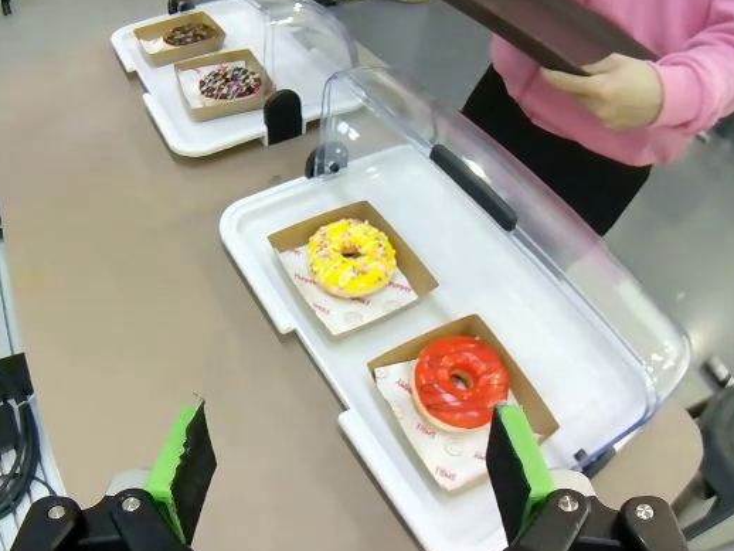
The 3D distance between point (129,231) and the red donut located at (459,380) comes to 41.0 centimeters.
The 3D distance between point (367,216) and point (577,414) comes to 31.6 centimeters.
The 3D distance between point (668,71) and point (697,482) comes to 148.8 centimeters.
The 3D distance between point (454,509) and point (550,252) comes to 23.3 centimeters.
